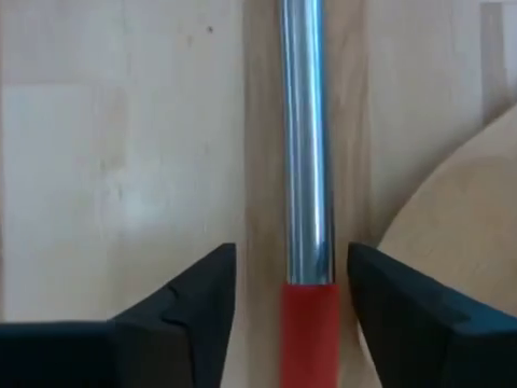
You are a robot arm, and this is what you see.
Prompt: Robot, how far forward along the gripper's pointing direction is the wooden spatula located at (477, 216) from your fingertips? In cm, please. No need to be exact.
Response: ~2 cm

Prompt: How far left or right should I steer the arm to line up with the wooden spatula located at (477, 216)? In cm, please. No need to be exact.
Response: right: 7 cm

